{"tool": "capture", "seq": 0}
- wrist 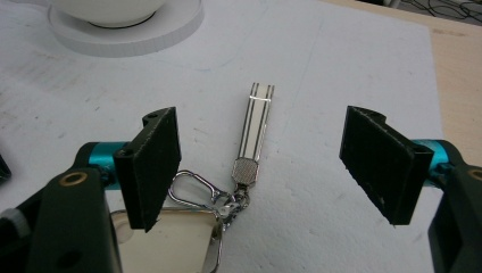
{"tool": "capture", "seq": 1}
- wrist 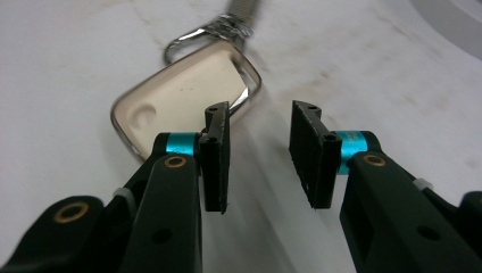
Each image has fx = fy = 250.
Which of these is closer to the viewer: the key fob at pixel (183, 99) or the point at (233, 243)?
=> the point at (233, 243)
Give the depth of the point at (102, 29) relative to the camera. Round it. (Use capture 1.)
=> about 15 centimeters
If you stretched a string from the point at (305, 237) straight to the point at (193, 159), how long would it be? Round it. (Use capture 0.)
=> about 9 centimeters
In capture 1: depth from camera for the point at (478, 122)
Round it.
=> about 11 centimeters
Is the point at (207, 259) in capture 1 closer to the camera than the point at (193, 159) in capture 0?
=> yes
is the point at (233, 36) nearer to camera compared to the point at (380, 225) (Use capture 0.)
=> no
